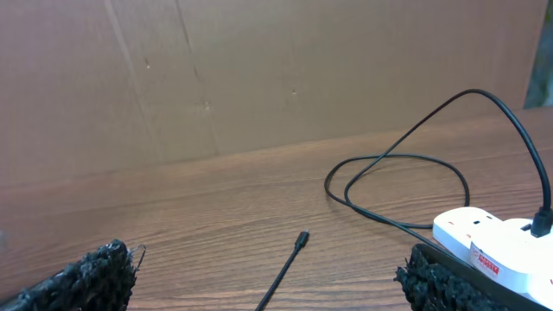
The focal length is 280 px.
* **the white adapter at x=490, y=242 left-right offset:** right: 19.1 centimeters
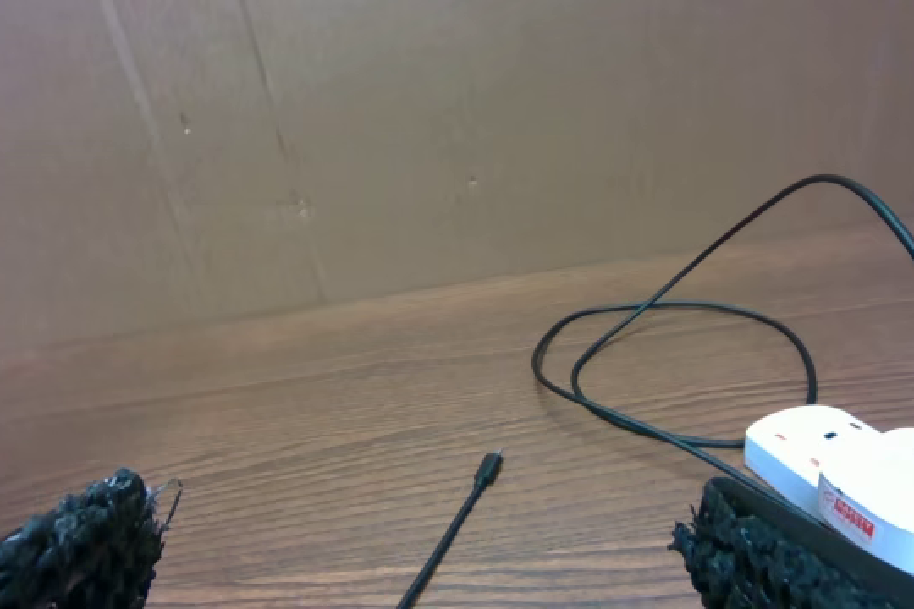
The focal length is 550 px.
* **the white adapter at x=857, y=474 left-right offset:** right: 19.1 centimeters
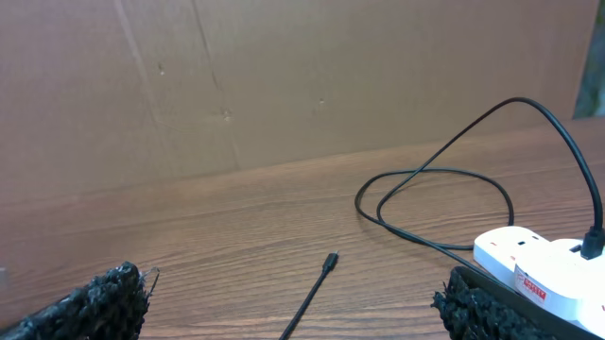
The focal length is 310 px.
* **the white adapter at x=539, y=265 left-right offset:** right: 19.2 centimeters
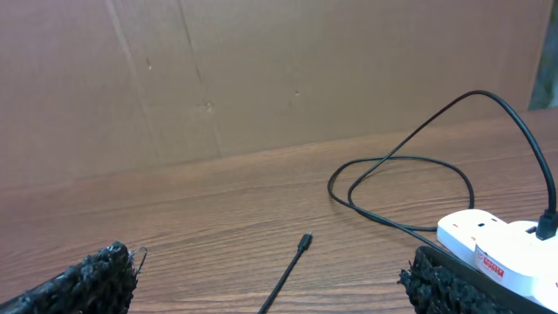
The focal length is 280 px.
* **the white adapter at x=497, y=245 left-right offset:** right: 19.3 centimeters
